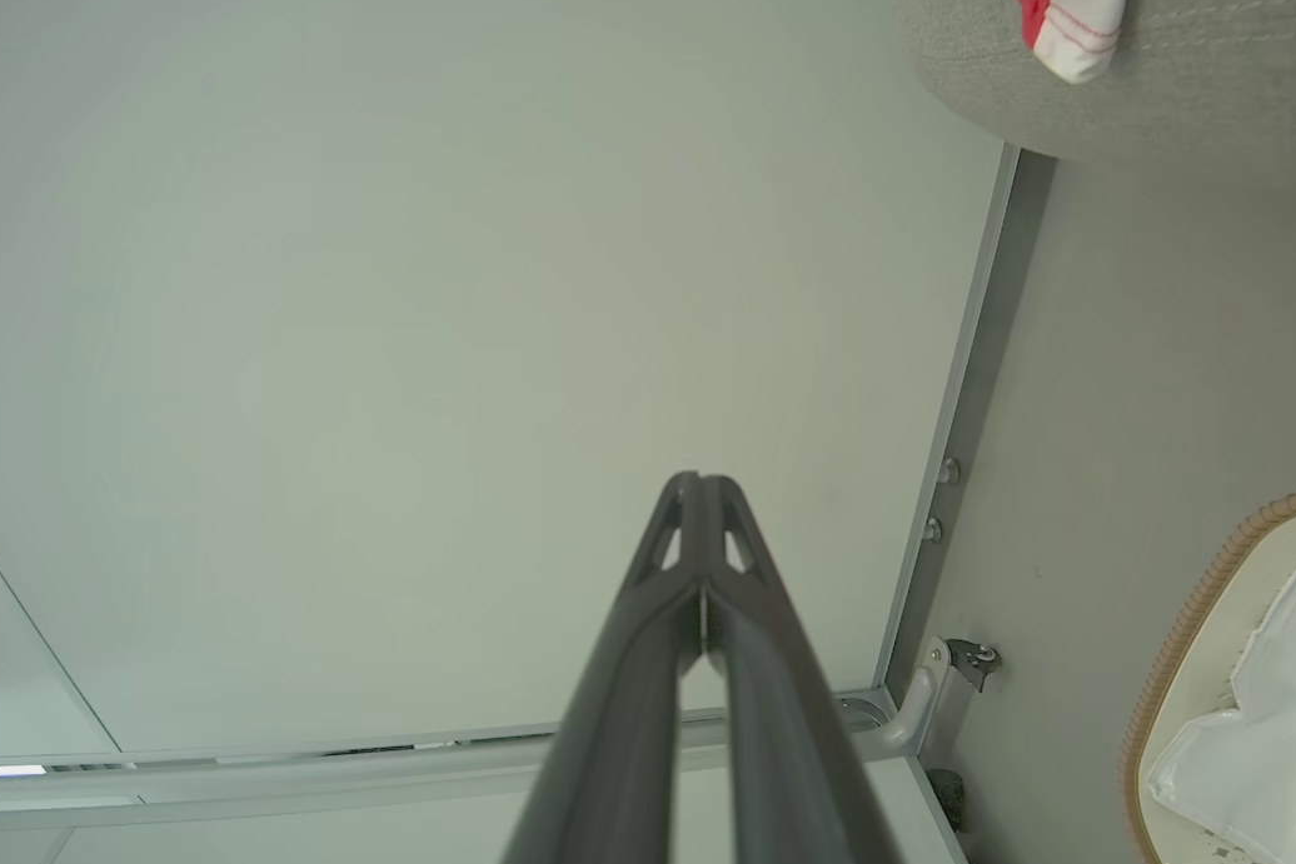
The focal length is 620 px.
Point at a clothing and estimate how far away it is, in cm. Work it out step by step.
Location: (1063, 31)
Edges: (1023, 38), (1117, 38)
Size in the image = 1117 - 1023 = 94 px
Physical size: about 2.9 cm
Depth = focal length * physical size / size in the image = 620 * 2.9 / 94 = 19.1 cm
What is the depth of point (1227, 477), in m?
0.473
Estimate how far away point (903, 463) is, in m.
0.820
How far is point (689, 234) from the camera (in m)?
0.646
